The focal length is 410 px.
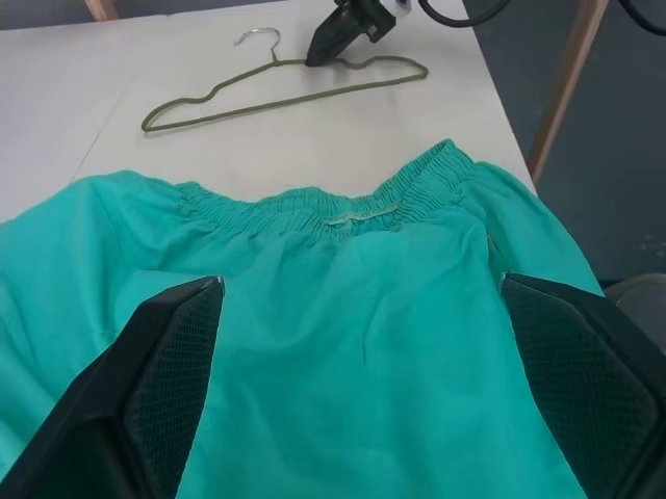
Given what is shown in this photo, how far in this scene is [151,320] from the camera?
0.244 feet

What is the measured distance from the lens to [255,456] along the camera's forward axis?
0.186 metres

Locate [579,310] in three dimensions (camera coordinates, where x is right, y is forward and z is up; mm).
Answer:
(45, 75, -11)

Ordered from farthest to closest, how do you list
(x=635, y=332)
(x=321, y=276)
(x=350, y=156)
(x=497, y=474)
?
(x=350, y=156) → (x=321, y=276) → (x=497, y=474) → (x=635, y=332)

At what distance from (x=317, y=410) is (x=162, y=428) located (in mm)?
136

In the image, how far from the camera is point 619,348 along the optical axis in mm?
65

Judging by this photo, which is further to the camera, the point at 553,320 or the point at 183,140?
the point at 183,140

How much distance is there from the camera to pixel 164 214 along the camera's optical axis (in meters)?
0.270

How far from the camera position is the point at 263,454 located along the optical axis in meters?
0.186

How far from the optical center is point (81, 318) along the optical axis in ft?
0.763

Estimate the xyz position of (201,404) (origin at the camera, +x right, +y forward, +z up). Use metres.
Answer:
(-0.028, 0.087, -0.033)

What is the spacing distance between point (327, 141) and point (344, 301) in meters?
0.175

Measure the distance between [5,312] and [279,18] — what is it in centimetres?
43.8

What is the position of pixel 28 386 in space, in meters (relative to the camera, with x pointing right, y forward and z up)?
(-0.161, 0.212, -0.071)

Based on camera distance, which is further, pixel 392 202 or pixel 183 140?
pixel 183 140

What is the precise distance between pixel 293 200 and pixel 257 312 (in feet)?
0.341

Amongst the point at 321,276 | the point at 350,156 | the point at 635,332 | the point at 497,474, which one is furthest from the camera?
the point at 350,156

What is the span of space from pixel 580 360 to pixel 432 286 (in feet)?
0.482

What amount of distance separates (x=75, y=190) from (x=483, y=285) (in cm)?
26.5

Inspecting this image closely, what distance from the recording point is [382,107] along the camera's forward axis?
1.184 ft

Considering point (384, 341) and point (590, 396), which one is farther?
point (384, 341)

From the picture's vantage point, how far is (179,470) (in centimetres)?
7.4

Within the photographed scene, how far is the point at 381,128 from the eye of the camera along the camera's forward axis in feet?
1.128
